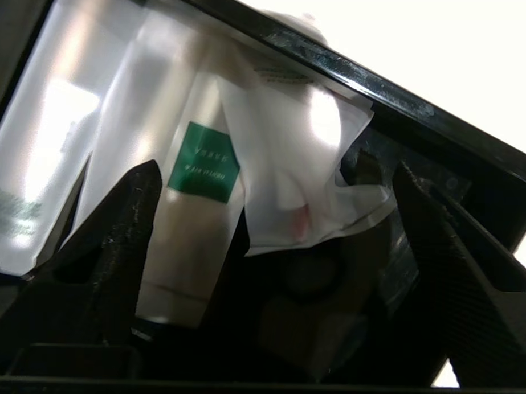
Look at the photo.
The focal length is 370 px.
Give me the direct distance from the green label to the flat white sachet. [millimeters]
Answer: Approx. 73 millimetres.
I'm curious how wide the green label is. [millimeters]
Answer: Approx. 25 millimetres.
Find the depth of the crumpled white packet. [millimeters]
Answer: Approx. 140 millimetres.
